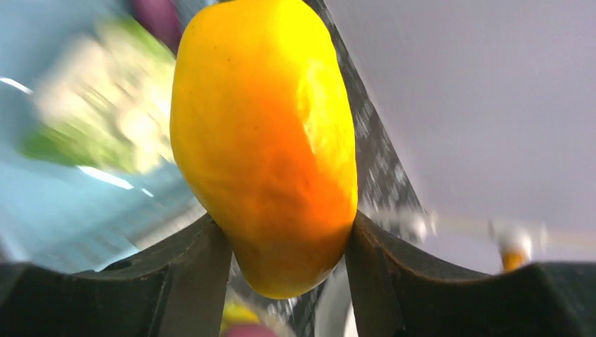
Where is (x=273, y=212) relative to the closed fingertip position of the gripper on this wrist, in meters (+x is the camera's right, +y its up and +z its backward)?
(-0.004, 0.005, 0.054)

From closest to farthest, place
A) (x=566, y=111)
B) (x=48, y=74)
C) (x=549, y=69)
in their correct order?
(x=48, y=74) < (x=549, y=69) < (x=566, y=111)

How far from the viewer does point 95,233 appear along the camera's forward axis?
0.948 ft

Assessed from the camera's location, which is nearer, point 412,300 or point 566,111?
point 412,300

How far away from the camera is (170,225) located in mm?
347

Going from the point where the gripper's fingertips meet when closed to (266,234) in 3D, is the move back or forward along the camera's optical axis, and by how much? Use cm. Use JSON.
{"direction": "back", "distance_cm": 4.9}

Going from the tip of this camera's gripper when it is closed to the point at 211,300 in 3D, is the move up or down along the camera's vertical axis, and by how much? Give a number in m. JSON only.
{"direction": "down", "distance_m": 0.026}

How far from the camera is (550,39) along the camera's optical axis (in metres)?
0.46

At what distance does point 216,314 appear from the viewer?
0.11 meters

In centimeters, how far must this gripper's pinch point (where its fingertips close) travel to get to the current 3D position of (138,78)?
16.7

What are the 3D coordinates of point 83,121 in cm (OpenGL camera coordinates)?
(-15.2, 3.7, -21.9)

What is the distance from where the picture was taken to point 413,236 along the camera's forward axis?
0.54 metres

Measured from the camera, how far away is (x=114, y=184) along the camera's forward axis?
0.977ft

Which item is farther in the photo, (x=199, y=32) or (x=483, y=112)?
(x=483, y=112)

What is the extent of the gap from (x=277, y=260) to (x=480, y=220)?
1.08 metres

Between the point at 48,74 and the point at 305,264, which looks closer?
the point at 305,264

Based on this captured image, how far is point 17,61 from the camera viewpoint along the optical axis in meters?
0.24

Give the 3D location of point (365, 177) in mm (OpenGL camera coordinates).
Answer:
(170, -15, -707)

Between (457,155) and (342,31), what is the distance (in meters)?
0.43

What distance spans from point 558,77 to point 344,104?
1.979 ft

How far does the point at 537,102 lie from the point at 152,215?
0.67 m

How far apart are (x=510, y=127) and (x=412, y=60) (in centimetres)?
25.5

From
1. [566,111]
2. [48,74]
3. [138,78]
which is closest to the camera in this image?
[138,78]

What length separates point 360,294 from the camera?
0.10 m

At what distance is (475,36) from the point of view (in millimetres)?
494

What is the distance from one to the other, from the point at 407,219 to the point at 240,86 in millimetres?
520

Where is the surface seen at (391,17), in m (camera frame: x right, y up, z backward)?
(0.173, 0.269, -0.524)
